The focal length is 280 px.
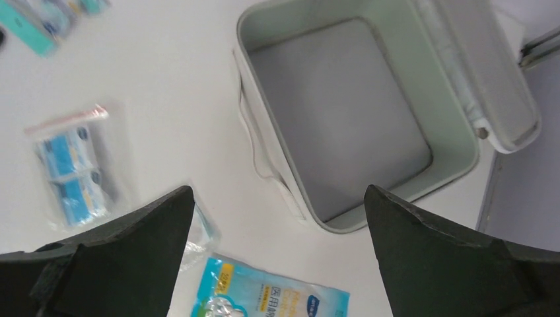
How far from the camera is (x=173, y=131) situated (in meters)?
0.329

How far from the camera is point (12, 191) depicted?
0.945 feet

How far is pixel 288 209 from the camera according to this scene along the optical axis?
0.339m

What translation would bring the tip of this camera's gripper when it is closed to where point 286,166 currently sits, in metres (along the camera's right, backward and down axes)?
(0.006, -0.117, -0.010)

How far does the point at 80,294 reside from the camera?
65 mm

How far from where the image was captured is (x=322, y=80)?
369 millimetres

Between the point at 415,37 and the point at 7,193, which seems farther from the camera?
the point at 415,37

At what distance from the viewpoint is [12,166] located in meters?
0.291

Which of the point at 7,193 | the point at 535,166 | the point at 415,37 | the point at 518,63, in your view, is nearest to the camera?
the point at 7,193

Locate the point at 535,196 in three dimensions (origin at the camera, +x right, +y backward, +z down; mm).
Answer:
(355, -394, 53)

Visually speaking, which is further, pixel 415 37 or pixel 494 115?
pixel 415 37

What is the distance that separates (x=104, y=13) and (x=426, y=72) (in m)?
0.394

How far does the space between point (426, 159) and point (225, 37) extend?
31.1cm

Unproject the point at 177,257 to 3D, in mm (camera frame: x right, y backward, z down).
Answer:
(-46, -125, 43)

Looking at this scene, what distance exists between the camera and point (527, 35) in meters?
0.490

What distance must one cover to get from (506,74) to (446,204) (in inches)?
8.22

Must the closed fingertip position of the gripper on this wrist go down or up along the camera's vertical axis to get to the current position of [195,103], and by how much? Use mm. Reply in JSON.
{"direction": "up", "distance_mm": 83}

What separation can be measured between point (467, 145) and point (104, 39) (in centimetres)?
44.2

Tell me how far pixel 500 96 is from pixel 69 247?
430 millimetres

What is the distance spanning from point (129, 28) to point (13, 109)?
0.496ft

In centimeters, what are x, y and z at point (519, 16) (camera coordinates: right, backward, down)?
(39.5, -46.9, -23.7)

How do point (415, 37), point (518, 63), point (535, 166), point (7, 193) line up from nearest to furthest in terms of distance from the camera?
point (7, 193)
point (415, 37)
point (535, 166)
point (518, 63)

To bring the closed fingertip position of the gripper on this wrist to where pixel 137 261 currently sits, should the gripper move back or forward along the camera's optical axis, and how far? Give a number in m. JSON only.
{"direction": "back", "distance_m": 0.060}

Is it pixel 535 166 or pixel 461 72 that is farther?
pixel 535 166

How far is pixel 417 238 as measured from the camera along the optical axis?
93 mm

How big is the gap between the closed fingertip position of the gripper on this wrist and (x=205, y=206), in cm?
19.7

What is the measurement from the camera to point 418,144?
0.388 metres
